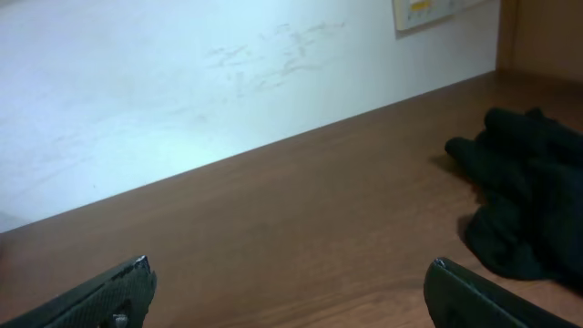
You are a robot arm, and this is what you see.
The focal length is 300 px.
How much more forward travel do the fingers need to be level with the black garment at pixel [521, 160]? In centimeters, please. Tell me briefly. The black garment at pixel [521, 160]: 22.8 centimeters.
How far must I translate sideways so my jaws align with the black garment at pixel [521, 160]? In centimeters, please. Tell me briefly. Estimate: 25.8 centimeters right.
